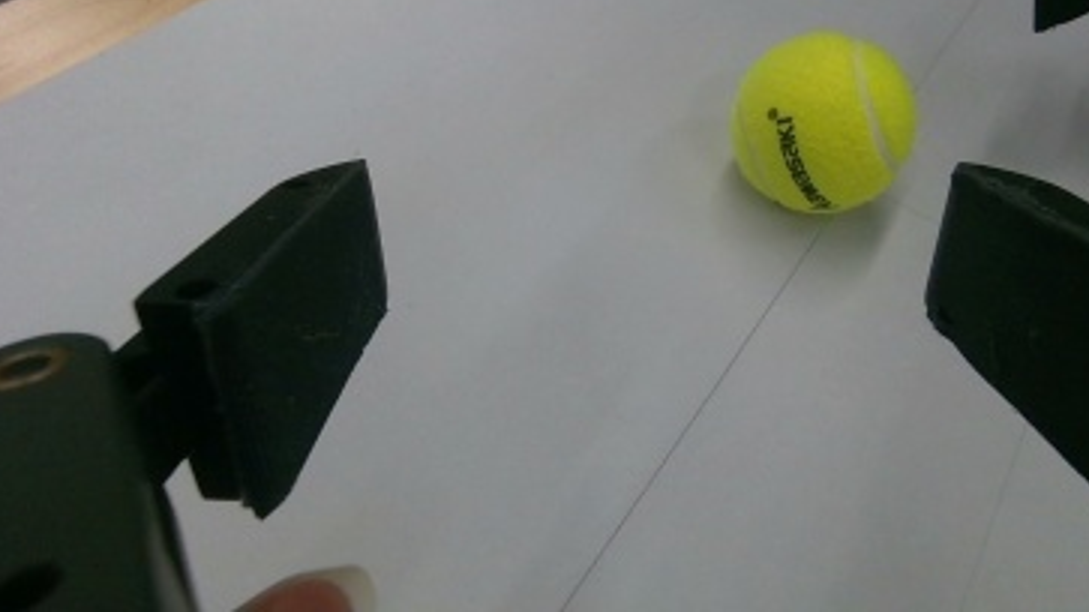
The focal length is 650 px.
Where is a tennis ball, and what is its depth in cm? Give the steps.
Position in the image: (823, 106)
Endpoints: (733, 121), (916, 121)
Span in pixels = 916 - 733 = 183 px
Actual span ≈ 6.3 cm
Depth = focal length × actual span / span in pixels = 650 × 6.3 / 183 = 22.4 cm
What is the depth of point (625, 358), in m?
0.219
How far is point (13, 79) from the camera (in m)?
0.302
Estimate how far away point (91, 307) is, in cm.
21.4
